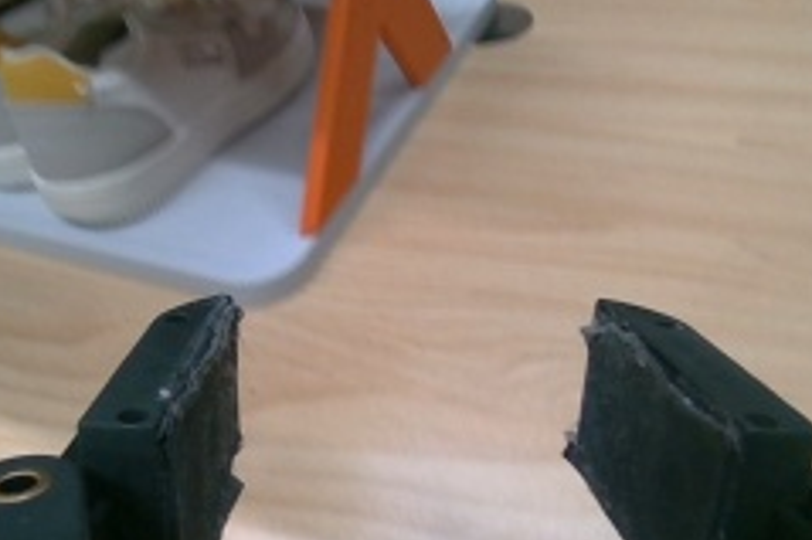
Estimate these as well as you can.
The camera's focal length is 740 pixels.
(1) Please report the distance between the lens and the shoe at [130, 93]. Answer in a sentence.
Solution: The shoe at [130, 93] sits about 10.8 in away.
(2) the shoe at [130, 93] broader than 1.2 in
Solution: yes
